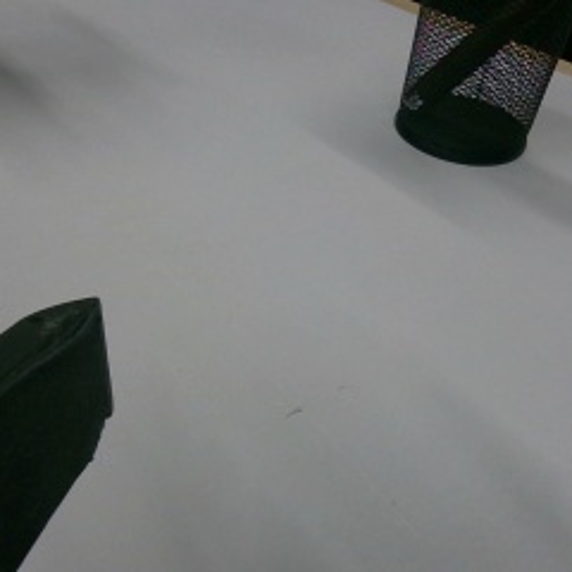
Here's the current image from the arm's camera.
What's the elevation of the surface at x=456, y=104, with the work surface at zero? Roughly 3.1 centimeters.
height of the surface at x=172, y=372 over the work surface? Roughly 0.0 centimeters.
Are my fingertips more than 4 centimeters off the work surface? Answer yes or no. Yes.
